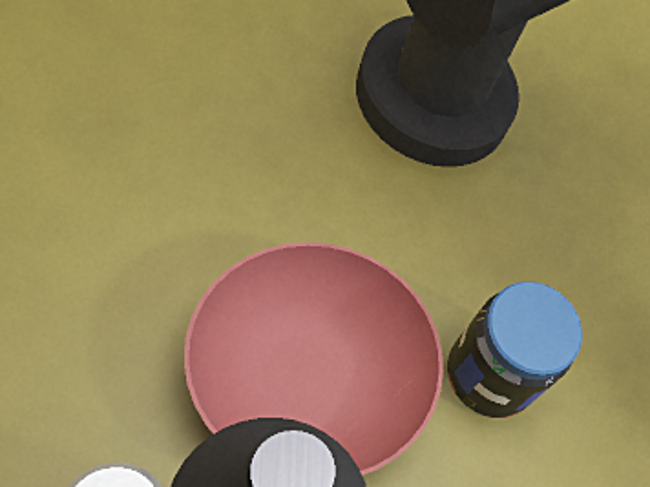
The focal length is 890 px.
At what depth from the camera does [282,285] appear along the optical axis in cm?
67.9

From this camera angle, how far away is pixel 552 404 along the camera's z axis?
0.692 meters

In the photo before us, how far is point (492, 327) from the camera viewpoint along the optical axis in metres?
0.603

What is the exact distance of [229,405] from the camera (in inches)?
25.11

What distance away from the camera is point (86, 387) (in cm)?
64.7

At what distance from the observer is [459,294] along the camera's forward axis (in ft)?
2.378

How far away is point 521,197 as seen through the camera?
779mm

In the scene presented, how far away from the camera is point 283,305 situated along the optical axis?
0.683 m
